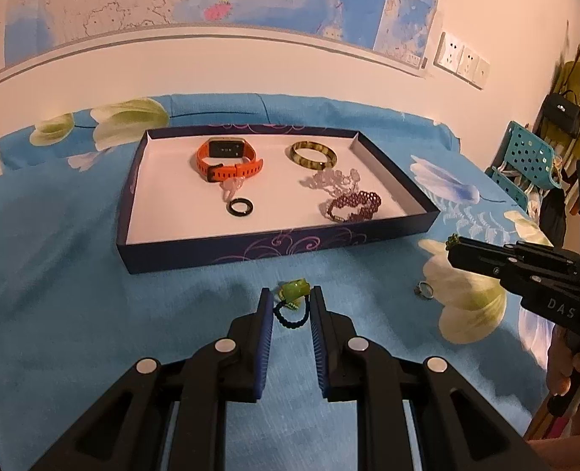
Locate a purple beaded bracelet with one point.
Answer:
(353,206)

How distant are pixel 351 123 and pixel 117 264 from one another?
16.96 inches

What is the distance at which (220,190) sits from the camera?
247 mm

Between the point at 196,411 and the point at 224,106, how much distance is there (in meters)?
0.38

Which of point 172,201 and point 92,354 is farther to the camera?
point 172,201

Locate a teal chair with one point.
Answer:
[520,163]

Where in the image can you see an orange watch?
[228,160]

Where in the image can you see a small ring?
(424, 289)

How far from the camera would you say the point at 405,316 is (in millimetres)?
185

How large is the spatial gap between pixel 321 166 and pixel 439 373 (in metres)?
0.27

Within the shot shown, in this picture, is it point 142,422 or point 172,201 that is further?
point 172,201

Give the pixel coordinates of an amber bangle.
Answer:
(314,155)

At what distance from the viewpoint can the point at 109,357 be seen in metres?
0.12

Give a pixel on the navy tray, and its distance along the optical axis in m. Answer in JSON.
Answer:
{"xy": [270, 248], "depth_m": 0.193}

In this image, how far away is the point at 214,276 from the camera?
18.1cm

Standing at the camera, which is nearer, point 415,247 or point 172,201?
point 172,201

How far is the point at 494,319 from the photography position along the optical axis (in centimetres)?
19.2

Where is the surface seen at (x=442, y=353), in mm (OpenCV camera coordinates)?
(120, 93, 165)

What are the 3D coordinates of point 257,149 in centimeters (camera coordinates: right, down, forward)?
(-4.0, -10.8, 31.4)

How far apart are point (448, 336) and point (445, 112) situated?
1.963 ft

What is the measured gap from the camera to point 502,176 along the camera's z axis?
76.2cm

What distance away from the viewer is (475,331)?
7.15 inches

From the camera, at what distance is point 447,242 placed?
6.66 inches
